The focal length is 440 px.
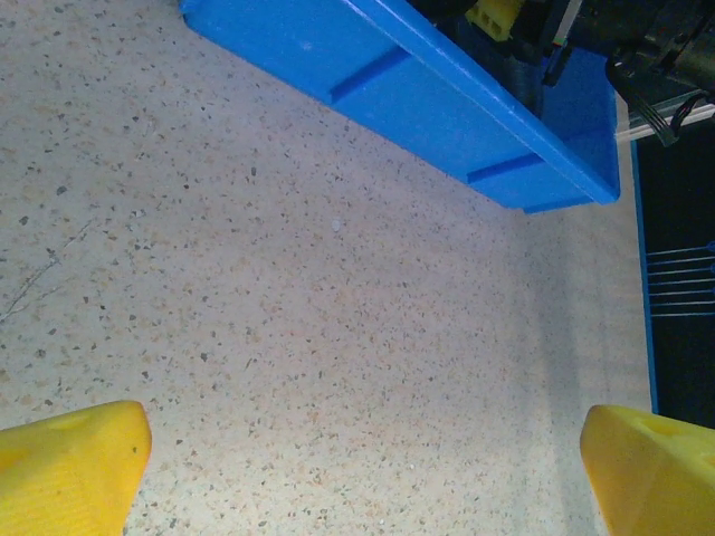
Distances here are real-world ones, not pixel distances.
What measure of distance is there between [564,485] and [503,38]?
1.403 feet

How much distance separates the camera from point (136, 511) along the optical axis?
7.32 inches

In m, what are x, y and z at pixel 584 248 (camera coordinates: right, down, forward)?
(0.296, -0.025, 0.563)

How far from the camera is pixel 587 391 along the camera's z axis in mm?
513

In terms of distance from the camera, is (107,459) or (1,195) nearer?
(107,459)

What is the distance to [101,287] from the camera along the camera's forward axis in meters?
0.187

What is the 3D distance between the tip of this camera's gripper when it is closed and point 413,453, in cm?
23.4

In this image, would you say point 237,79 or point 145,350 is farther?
point 237,79

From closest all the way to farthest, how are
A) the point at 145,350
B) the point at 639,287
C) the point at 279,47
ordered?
1. the point at 145,350
2. the point at 279,47
3. the point at 639,287

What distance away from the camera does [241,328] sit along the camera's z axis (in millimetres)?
229

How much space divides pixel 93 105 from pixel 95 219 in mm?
52

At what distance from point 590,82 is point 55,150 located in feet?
1.422

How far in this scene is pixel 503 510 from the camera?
368 mm

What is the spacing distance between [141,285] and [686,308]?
0.830m

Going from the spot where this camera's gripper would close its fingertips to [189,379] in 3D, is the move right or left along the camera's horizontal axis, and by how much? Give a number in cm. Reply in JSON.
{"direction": "left", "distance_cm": 8.2}

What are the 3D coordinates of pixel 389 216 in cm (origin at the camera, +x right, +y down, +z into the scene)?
(2.3, -3.7, 31.7)

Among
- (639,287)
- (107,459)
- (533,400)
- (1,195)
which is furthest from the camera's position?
(639,287)

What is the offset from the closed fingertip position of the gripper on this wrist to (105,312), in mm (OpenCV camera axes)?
(-111, -15, 95)

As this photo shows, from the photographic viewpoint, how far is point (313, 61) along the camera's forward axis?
0.795ft

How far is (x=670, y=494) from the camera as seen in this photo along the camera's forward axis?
0.067 m

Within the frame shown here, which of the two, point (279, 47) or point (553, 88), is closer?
point (279, 47)

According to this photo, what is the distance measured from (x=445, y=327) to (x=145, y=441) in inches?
10.89

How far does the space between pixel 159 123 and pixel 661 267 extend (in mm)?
835

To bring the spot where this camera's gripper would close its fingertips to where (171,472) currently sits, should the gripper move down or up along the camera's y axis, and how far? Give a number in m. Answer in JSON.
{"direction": "down", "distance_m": 0.060}

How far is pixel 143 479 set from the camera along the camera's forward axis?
18.9 centimetres

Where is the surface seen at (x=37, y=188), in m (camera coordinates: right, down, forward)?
(-0.131, -0.033, 0.177)

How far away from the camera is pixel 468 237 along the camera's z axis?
0.384 metres
